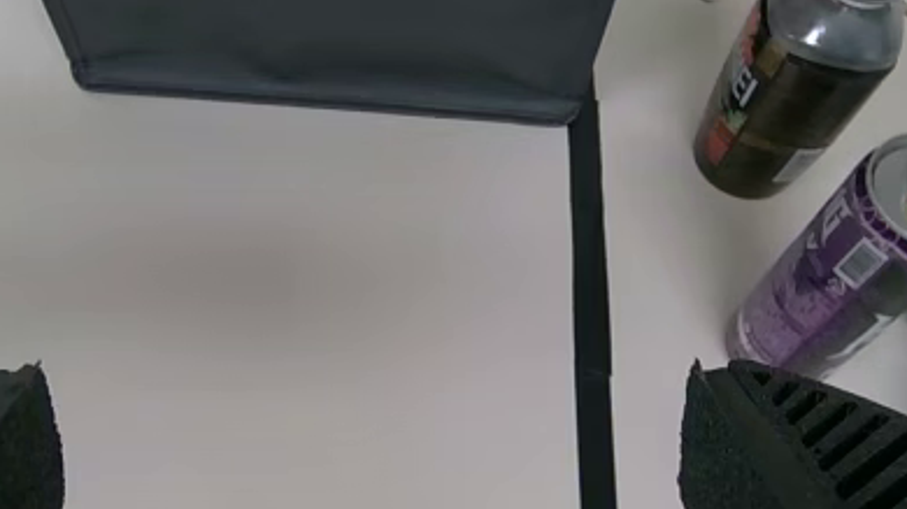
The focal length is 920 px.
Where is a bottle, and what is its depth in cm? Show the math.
Location: (824, 29)
Edges: (749, 19), (878, 85)
Size in the image = sqrt((878 - 749)^2 + (85 - 19)^2) = 145 px
Actual size ≈ 6.9 cm
Distance = focal length * actual size / size in the image = 920 * 6.9 / 145 = 43.8 cm
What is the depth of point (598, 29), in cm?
48.5
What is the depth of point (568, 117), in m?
0.540
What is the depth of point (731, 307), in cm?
49.9
